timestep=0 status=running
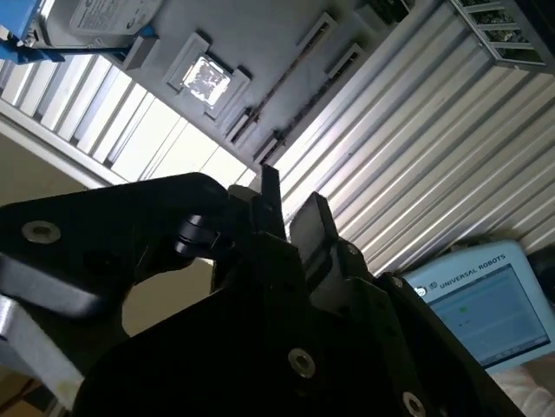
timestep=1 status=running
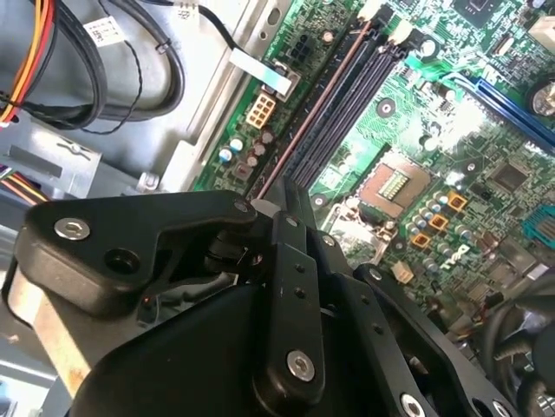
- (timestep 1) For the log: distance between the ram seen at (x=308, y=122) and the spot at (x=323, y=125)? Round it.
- Around 3 centimetres, point to point.
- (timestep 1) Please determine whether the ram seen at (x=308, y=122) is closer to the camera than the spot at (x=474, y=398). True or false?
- false
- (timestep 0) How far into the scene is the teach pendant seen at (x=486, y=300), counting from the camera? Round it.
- Its depth is about 42 centimetres.
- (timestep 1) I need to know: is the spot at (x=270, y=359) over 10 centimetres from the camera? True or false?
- false
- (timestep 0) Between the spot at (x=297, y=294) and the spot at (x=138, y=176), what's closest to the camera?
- The spot at (x=297, y=294) is nearer.
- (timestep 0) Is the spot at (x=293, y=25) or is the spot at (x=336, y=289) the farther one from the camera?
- The spot at (x=293, y=25) is further.
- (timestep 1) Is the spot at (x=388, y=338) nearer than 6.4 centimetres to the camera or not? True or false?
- false
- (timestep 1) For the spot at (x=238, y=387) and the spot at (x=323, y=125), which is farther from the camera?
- The spot at (x=323, y=125) sits farther back.
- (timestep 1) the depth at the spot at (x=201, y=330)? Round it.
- About 7 centimetres.
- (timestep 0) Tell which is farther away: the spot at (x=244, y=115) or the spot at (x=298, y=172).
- That's the spot at (x=298, y=172).
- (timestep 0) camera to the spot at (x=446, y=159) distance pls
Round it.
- I'd estimate 37 centimetres.
